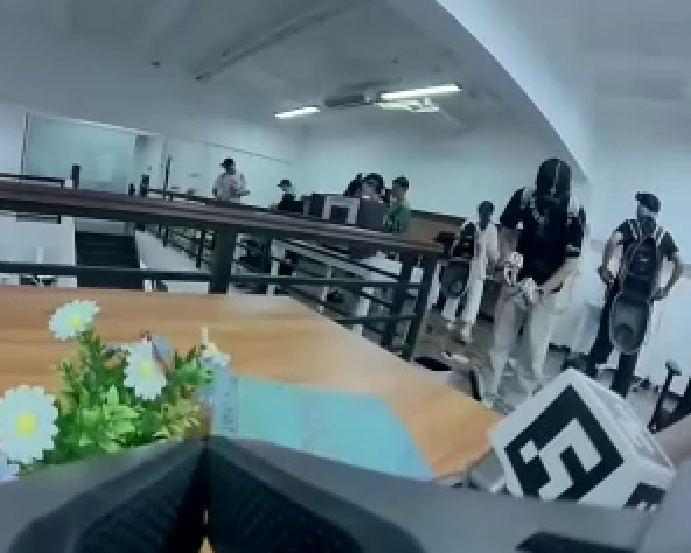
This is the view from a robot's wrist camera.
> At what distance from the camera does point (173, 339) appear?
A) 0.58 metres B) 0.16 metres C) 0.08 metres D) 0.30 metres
A
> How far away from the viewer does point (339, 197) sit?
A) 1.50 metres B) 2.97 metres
B
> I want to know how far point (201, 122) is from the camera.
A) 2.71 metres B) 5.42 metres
B
